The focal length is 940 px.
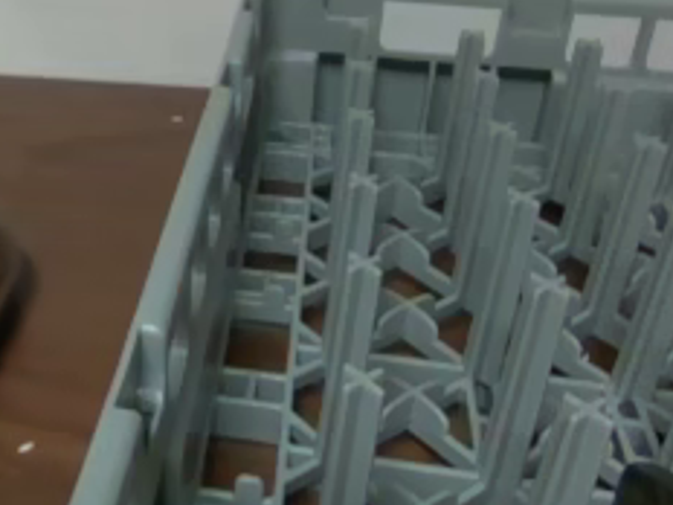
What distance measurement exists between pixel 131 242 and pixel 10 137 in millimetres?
134

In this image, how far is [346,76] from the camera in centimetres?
48.6

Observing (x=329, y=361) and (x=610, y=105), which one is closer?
(x=329, y=361)

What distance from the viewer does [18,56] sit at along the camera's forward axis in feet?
1.960

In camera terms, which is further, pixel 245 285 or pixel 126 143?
pixel 126 143

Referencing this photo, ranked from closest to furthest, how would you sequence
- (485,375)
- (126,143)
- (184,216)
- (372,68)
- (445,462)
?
(184,216)
(445,462)
(485,375)
(372,68)
(126,143)

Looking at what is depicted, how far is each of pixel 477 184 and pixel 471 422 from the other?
127 millimetres

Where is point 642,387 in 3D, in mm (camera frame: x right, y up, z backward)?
(109, -49, -381)

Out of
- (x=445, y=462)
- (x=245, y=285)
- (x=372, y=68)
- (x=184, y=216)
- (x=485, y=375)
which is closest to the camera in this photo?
(x=184, y=216)

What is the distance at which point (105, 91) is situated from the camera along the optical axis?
23.32 inches

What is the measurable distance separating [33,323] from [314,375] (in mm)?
121

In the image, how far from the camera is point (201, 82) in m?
0.613

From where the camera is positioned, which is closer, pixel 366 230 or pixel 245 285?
pixel 366 230

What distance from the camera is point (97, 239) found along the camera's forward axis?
0.444 metres

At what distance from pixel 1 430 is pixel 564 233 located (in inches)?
11.17

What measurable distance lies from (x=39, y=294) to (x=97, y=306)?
2.8 centimetres

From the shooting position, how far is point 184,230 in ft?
0.801

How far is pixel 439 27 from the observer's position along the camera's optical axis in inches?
23.54

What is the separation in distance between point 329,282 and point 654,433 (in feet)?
0.431

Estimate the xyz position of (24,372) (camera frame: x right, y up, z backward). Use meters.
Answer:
(-0.122, -0.048, -0.358)

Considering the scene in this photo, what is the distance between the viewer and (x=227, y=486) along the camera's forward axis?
318 millimetres

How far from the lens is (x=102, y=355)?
37.3 centimetres

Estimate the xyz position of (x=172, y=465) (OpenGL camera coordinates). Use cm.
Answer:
(-4.3, -5.6, -24.5)
